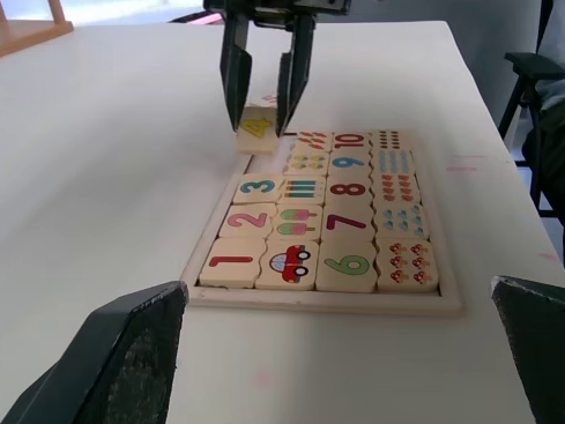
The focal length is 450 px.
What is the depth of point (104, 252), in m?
0.249
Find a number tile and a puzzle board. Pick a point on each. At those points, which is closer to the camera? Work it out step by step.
Number tile: at (346, 261), depth: about 22.6 cm
Puzzle board: at (325, 223), depth: about 25.2 cm
Compare the depths: 22.6 < 25.2
Closer to the camera: number tile
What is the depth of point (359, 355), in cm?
18.5
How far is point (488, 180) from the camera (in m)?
0.298
